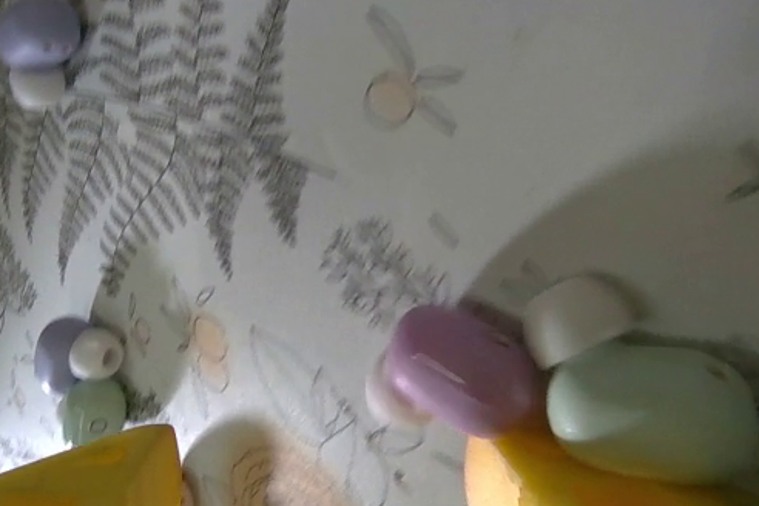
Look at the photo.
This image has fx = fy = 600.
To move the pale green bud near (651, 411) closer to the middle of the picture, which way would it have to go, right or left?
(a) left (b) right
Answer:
a
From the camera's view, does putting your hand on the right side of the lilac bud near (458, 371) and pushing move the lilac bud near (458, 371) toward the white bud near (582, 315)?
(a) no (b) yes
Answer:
a
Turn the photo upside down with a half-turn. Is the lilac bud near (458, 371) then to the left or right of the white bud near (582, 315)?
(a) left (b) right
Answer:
b
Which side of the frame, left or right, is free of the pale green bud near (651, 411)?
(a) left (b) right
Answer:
a
